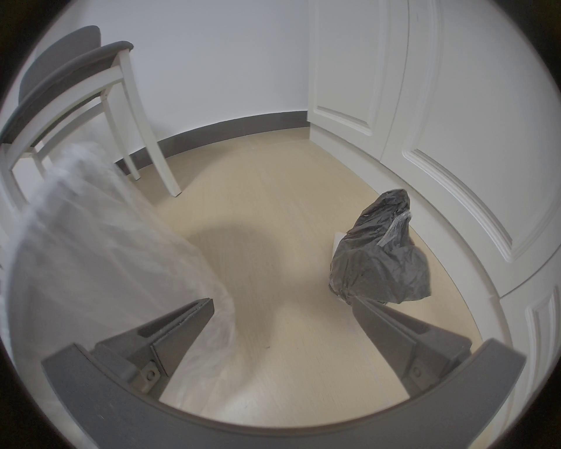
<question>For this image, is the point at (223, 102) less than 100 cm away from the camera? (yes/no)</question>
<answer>yes</answer>
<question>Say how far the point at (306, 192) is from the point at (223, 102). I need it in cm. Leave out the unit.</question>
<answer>60.5</answer>
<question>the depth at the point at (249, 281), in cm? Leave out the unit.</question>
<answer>24.1</answer>
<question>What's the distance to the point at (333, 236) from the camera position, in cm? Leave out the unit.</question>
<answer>29.3</answer>
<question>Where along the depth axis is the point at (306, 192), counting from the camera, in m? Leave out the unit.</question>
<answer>0.382</answer>
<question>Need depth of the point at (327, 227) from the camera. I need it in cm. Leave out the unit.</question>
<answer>30.8</answer>
